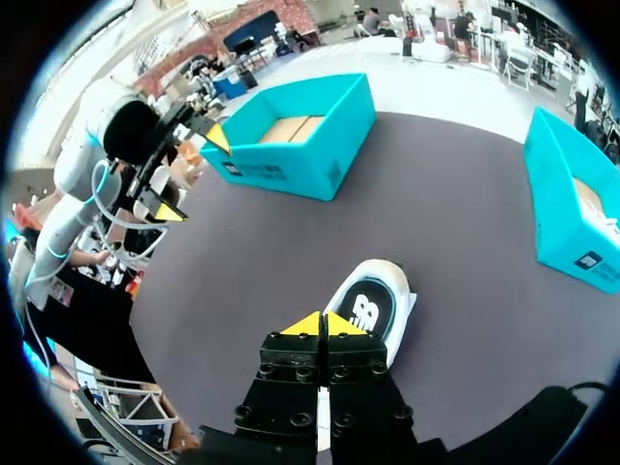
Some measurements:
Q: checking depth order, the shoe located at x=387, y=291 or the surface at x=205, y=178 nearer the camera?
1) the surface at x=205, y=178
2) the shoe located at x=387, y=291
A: 2
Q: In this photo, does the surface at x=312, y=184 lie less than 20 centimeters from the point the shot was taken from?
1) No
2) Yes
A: 1
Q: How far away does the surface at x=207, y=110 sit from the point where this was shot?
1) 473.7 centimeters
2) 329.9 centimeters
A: 2
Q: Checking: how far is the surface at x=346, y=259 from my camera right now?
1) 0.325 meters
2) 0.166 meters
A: 1
